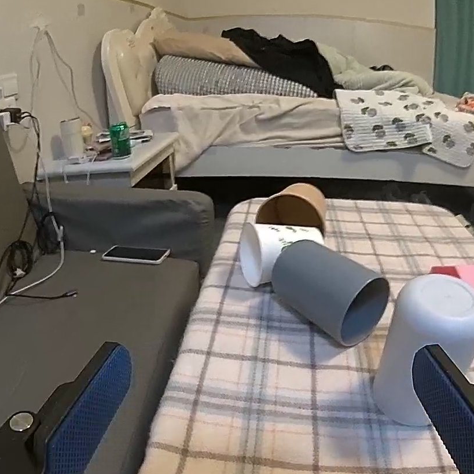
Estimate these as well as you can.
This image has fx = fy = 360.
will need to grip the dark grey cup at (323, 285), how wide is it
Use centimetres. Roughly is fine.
7 cm
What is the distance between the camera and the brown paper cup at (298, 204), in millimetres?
438 mm
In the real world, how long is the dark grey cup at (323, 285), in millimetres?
117 mm
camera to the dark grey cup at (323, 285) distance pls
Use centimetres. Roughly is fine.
31 cm
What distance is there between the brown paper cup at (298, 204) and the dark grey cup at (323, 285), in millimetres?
157 mm
